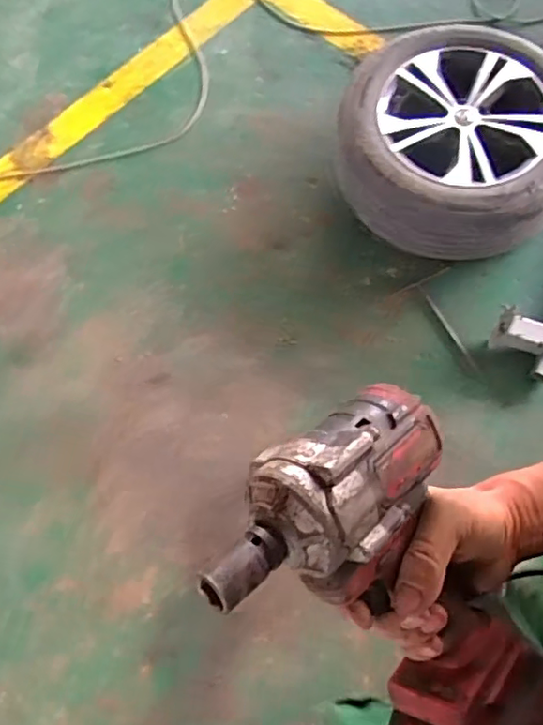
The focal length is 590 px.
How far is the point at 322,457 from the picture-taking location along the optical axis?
0.293m

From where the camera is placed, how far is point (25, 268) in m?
1.581

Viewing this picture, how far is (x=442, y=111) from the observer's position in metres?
1.521

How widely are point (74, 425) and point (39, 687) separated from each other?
0.598m

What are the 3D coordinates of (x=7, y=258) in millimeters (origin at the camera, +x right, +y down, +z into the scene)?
(-698, -275, 1587)

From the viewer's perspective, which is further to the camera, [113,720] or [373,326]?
[373,326]

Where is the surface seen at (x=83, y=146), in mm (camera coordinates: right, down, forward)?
(-538, -619, 1724)

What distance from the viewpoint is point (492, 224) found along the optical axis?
1.391 metres

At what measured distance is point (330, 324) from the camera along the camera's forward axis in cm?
148.9

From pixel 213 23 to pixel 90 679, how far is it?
1.819 metres

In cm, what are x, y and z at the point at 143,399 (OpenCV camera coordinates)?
(-31.8, 9.1, 146.9)

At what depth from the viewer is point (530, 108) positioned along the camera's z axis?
1.493m

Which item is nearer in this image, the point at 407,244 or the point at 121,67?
the point at 407,244

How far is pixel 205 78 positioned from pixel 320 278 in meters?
0.738

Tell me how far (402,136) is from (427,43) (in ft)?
1.043

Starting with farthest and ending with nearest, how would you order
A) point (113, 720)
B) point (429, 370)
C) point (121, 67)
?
point (121, 67), point (429, 370), point (113, 720)

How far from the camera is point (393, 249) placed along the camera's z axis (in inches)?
61.41

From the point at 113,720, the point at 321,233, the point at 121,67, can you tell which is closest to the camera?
the point at 113,720

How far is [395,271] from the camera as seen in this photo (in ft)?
5.111

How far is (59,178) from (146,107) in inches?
12.84

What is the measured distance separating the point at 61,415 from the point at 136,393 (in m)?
0.226

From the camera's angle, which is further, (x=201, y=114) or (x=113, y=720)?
(x=201, y=114)

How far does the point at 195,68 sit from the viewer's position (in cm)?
179.7
